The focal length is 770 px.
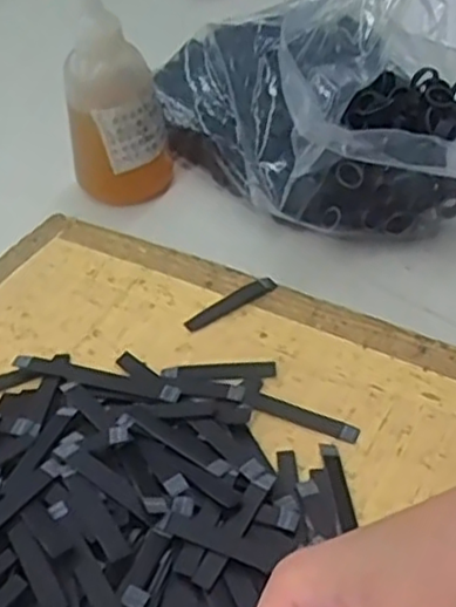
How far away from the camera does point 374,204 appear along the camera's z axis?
0.475m

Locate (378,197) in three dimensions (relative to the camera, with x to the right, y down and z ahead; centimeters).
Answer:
(9.4, -6.6, 48.1)

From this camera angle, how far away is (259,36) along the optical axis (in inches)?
20.24

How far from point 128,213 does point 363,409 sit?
0.231m

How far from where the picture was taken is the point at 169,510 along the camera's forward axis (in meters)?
0.332

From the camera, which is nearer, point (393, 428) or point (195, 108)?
point (393, 428)

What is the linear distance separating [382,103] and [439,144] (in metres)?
0.075

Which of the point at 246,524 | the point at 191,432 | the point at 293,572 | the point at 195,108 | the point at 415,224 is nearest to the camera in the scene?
the point at 293,572

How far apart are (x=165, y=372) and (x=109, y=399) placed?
3.3 centimetres

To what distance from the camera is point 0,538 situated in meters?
0.329

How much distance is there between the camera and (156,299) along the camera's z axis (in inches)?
17.93

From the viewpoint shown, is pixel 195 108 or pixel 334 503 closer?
pixel 334 503

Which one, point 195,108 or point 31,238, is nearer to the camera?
point 31,238

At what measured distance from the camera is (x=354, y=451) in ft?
1.214

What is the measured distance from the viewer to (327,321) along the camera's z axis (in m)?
0.430

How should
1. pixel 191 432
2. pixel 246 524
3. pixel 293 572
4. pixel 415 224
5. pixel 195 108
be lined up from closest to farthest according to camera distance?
1. pixel 293 572
2. pixel 246 524
3. pixel 191 432
4. pixel 415 224
5. pixel 195 108

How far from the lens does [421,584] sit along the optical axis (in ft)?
0.736

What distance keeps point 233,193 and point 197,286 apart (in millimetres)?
100

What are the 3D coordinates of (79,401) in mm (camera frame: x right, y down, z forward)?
(-74, 49, 397)

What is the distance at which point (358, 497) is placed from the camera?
13.85 inches

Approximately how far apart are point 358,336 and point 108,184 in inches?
8.27

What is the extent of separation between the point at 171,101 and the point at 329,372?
270mm

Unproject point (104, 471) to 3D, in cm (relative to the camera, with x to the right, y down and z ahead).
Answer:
(-5.4, 7.5, 35.0)
